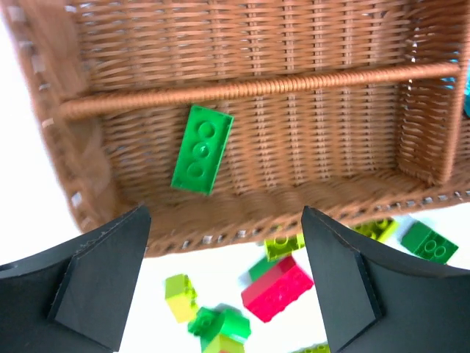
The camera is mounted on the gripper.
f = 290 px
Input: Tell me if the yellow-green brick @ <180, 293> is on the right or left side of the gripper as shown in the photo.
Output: left
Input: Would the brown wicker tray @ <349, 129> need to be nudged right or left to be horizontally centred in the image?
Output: left
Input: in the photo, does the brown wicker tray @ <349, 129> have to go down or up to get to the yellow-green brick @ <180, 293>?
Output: down
